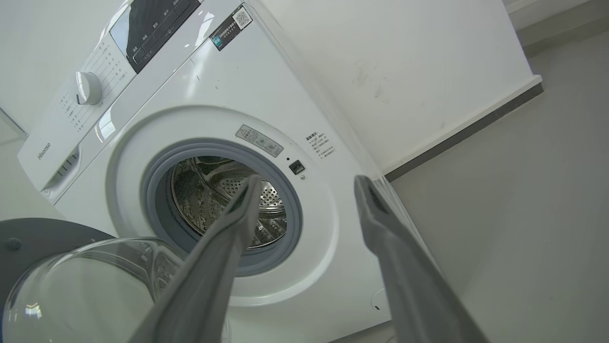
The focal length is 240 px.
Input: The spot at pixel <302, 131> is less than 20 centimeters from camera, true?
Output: no
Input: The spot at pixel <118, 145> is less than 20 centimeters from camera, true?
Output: no
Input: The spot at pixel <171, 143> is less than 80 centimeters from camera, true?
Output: yes
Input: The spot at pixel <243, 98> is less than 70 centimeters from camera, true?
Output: yes
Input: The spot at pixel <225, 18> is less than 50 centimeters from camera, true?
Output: yes
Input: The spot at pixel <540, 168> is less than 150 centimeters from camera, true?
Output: yes
